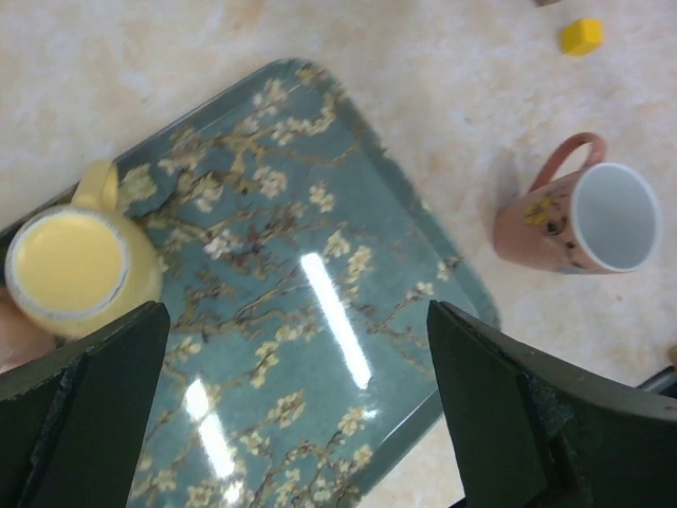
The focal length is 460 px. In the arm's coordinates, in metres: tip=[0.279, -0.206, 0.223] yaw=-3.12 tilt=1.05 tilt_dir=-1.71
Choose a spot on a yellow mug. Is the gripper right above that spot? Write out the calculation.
Yellow mug: pixel (81, 258)
Going straight down, the gripper lands at: (225, 321)
Offset right in the picture ≈ -0.083 m
Offset up in the picture ≈ 0.029 m
Picture right, in the arm's axes = (cos(yaw), sin(yaw)) = (cos(-3.12), sin(-3.12)) = (-1.000, -0.022)
Picture up, in the arm's axes = (-sin(yaw), cos(yaw)) = (0.022, -1.000)
Move = offset right × picture right + offset up × picture up = -0.083 × (-1.000, -0.022) + 0.029 × (0.022, -1.000) = (0.084, -0.027) m
Target = tip + move = (0.279, -0.206) + (0.084, -0.027) = (0.363, -0.233) m
Length of the move = √(0.084² + (-0.027)²) = 0.088 m
Lined up (within 0.02 m)? 0.088 ≥ 0.02, so no
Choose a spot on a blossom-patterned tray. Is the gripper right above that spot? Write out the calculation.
Blossom-patterned tray: pixel (312, 258)
Going straight down, the gripper lands at: (225, 321)
Offset right in the picture ≈ 0.067 m
Offset up in the picture ≈ 0.050 m
Picture right, in the arm's axes = (cos(yaw), sin(yaw)) = (cos(-3.12), sin(-3.12)) = (-1.000, -0.022)
Picture up, in the arm's axes = (-sin(yaw), cos(yaw)) = (0.022, -1.000)
Move = offset right × picture right + offset up × picture up = 0.067 × (-1.000, -0.022) + 0.050 × (0.022, -1.000) = (-0.066, -0.051) m
Target = tip + move = (0.279, -0.206) + (-0.066, -0.051) = (0.213, -0.257) m
Length of the move = √((-0.066)² + (-0.051)²) = 0.083 m
Lined up (within 0.02 m)? 0.083 ≥ 0.02, so no
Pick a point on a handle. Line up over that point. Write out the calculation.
Handle: pixel (583, 138)
Going straight down, the gripper lands at: (225, 321)
Offset right in the picture ≈ 0.277 m
Offset up in the picture ≈ 0.147 m
Picture right, in the arm's axes = (cos(yaw), sin(yaw)) = (cos(-3.12), sin(-3.12)) = (-1.000, -0.022)
Picture up, in the arm's axes = (-sin(yaw), cos(yaw)) = (0.022, -1.000)
Move = offset right × picture right + offset up × picture up = 0.277 × (-1.000, -0.022) + 0.147 × (0.022, -1.000) = (-0.274, -0.153) m
Target = tip + move = (0.279, -0.206) + (-0.274, -0.153) = (0.005, -0.359) m
Length of the move = √((-0.274)² + (-0.153)²) = 0.314 m
Lined up before moving (within 0.02 m)? 0.314 ≥ 0.02, so no
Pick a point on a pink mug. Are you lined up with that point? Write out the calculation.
Pink mug: pixel (573, 216)
Going straight down, the gripper lands at: (225, 321)
Offset right in the picture ≈ 0.229 m
Offset up in the picture ≈ 0.071 m
Picture right, in the arm's axes = (cos(yaw), sin(yaw)) = (cos(-3.12), sin(-3.12)) = (-1.000, -0.022)
Picture up, in the arm's axes = (-sin(yaw), cos(yaw)) = (0.022, -1.000)
Move = offset right × picture right + offset up × picture up = 0.229 × (-1.000, -0.022) + 0.071 × (0.022, -1.000) = (-0.227, -0.076) m
Target = tip + move = (0.279, -0.206) + (-0.227, -0.076) = (0.052, -0.282) m
Length of the move = √((-0.227)² + (-0.076)²) = 0.239 m
Lined up (within 0.02 m)? 0.239 ≥ 0.02, so no
